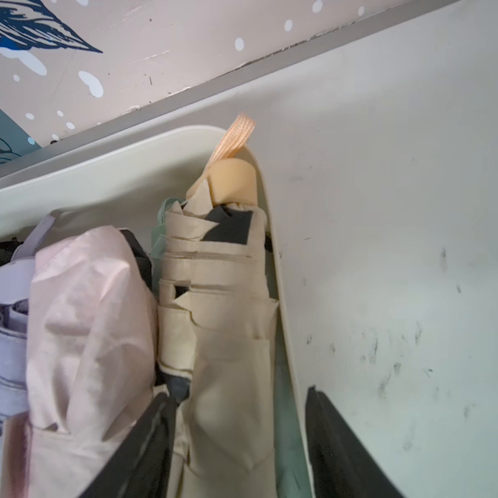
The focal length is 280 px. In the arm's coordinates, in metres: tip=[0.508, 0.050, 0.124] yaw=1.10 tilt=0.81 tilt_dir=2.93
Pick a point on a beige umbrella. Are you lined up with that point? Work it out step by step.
Beige umbrella: pixel (217, 310)
Spot straight below the gripper: (240, 404)
Error right in the picture ≈ -0.010 m
Error up in the picture ≈ 0.030 m
Picture right, in the arm's axes = (cos(yaw), sin(yaw)) = (cos(1.10), sin(1.10)) = (0.454, 0.891)
Picture up, in the arm's axes = (-sin(yaw), cos(yaw)) = (-0.891, 0.454)
Move = error right × picture right + error up × picture up = -0.010 × (0.454, 0.891) + 0.030 × (-0.891, 0.454) = (-0.031, 0.005) m
Goal = tip + move = (0.508, 0.050) + (-0.031, 0.005) = (0.477, 0.055) m
Length of the move = √((-0.031)² + 0.005²) = 0.031 m
Lined up (within 0.02 m)? 0.031 ≥ 0.02, so no
